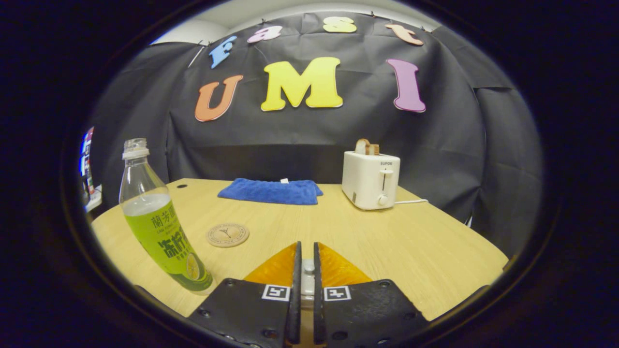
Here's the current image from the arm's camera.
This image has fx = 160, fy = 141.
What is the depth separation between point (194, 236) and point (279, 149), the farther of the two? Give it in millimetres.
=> 442 mm
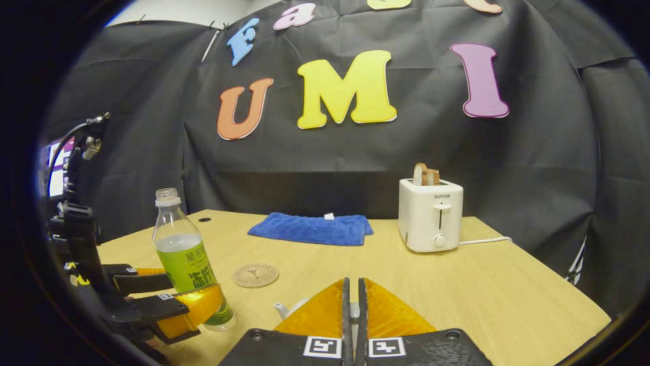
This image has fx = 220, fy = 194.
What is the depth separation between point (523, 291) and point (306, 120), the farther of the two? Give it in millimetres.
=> 637 mm
